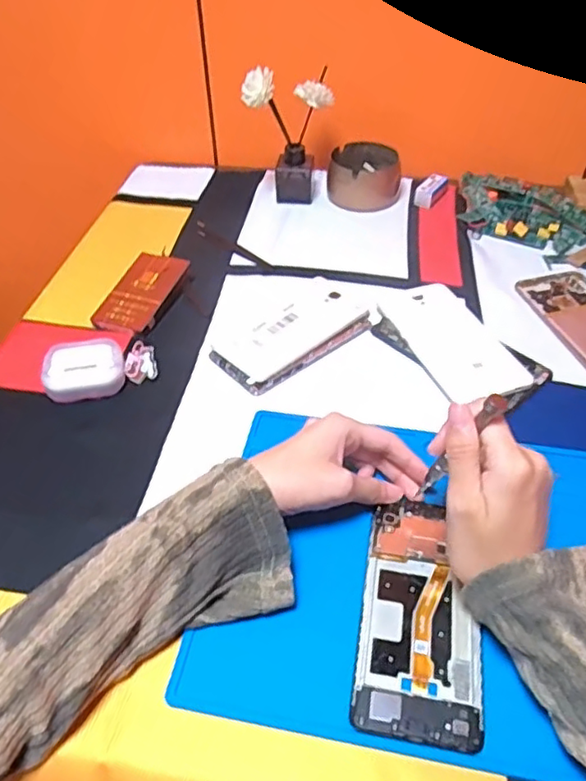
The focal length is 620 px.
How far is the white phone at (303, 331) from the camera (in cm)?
57.0
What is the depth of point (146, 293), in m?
0.597
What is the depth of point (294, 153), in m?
0.677
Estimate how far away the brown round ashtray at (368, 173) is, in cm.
74.7
